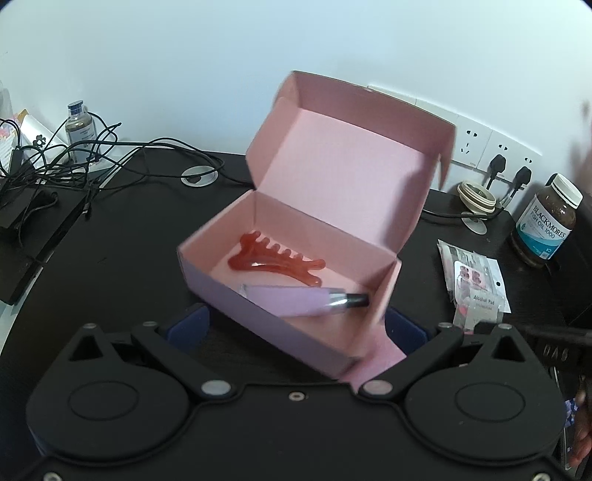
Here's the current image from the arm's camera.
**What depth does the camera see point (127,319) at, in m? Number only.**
0.229

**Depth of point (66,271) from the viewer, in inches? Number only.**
9.8

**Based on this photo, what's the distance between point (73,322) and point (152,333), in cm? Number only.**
23.2

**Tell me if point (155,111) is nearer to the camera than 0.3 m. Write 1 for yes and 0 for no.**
0

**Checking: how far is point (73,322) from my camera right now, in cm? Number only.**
21.0

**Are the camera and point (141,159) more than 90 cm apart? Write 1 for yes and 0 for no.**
0

